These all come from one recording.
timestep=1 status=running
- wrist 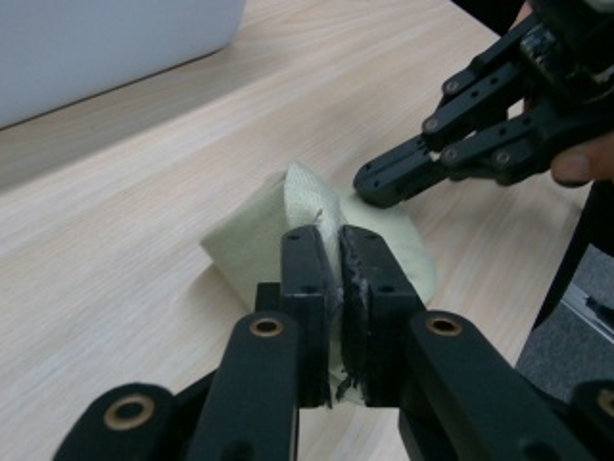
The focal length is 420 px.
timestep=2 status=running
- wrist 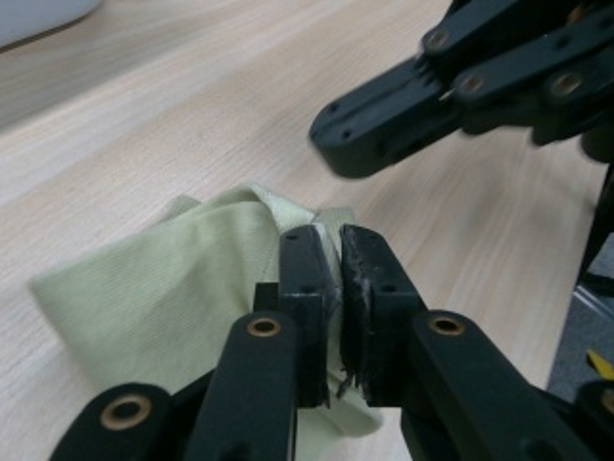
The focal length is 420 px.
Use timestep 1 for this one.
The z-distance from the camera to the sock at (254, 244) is 13.9 centimeters.
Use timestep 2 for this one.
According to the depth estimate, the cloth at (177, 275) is 9.8 centimeters from the camera.
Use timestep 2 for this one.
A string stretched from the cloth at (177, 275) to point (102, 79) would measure 11.3 centimeters.
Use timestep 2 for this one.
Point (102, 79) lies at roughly 16.6 centimeters from the camera.
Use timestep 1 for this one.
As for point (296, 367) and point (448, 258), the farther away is point (448, 258).
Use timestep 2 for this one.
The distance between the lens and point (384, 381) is 7.5 centimeters.
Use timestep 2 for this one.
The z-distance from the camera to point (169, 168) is 15.8 centimeters.
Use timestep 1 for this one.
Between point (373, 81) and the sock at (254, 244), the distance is 21.6 centimeters.
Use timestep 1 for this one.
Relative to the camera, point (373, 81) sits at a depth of 31.0 centimeters.
